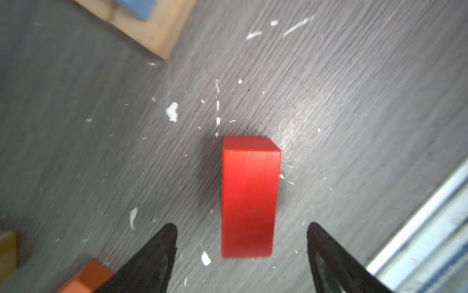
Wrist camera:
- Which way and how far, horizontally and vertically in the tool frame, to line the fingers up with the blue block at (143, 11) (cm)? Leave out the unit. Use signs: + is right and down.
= (-4.2, -10.3)
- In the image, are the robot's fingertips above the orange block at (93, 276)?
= Yes
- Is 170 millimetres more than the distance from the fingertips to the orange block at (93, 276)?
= Yes
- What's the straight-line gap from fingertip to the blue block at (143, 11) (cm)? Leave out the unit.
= 11.4
